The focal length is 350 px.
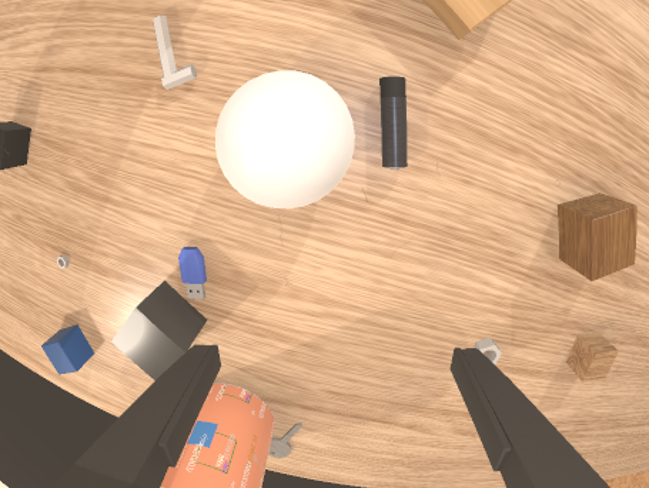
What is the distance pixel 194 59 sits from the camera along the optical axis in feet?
0.590

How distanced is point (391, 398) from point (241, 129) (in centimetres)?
22.0

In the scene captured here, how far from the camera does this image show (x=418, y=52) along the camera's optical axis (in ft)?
0.569

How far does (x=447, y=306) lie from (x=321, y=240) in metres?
0.095

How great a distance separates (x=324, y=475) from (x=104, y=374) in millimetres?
226

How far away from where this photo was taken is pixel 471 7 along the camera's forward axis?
0.466 ft

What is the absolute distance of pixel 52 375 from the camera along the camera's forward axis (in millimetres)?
274

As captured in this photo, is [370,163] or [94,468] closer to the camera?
[94,468]

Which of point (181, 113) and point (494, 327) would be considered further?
point (494, 327)

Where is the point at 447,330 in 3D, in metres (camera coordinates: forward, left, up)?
(0.228, -0.085, -0.060)

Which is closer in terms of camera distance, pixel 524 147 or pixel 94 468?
pixel 94 468

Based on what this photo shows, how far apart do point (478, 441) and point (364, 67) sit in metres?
0.319

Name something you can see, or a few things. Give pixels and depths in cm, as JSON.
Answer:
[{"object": "plug", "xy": [193, 271], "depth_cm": 21.3}, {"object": "can", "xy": [221, 454], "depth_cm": 18.5}, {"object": "hex key", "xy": [167, 57], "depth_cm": 17.2}, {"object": "ball", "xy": [284, 139], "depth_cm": 13.0}, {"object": "battery", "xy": [394, 122], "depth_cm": 17.4}, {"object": "nut", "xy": [487, 346], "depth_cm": 22.1}]

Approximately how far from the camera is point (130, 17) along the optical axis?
0.560ft

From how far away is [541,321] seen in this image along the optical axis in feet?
0.733

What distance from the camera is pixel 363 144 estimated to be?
0.192 m

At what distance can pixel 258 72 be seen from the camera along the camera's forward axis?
0.182 m

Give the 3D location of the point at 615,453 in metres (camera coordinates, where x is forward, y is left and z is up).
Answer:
(0.285, -0.376, -0.279)
